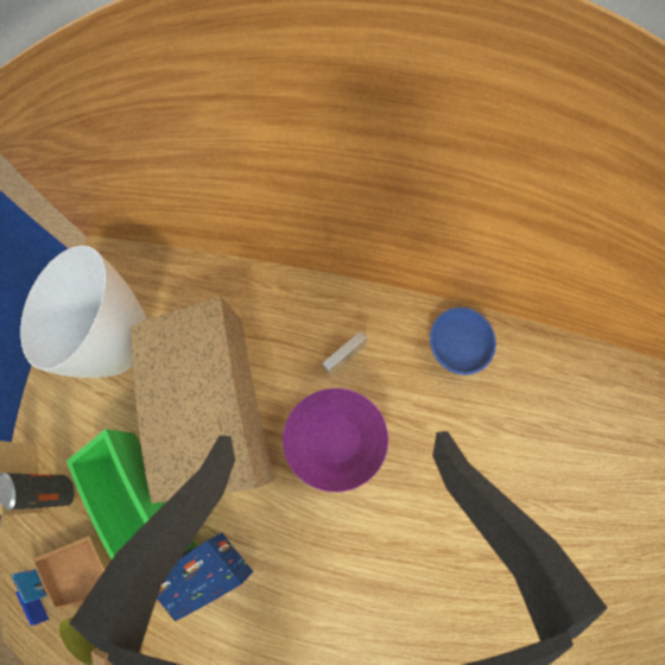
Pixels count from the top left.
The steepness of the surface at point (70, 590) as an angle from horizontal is 0°.
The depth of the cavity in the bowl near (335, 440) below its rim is 3.8 centimeters.
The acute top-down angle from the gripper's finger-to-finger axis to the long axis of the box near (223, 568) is 38°.
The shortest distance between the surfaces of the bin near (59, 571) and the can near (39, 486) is 6.2 centimeters.
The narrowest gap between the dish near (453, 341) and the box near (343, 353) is 8.0 centimeters.
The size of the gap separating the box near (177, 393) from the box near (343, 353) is 9.6 centimeters.
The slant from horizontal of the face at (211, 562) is 0°.
